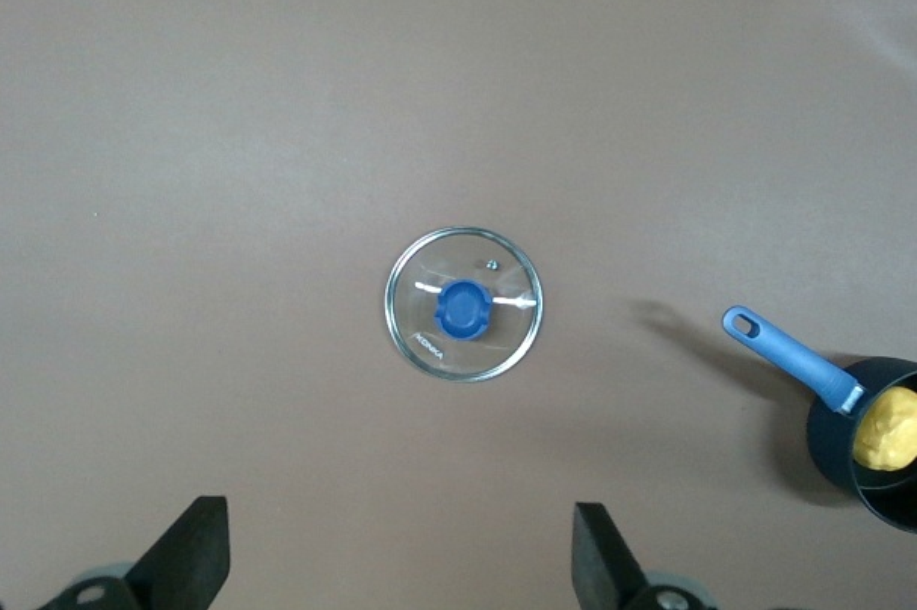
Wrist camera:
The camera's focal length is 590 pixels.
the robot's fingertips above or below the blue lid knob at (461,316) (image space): below
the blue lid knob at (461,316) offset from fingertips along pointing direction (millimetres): 436
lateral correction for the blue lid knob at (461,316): right
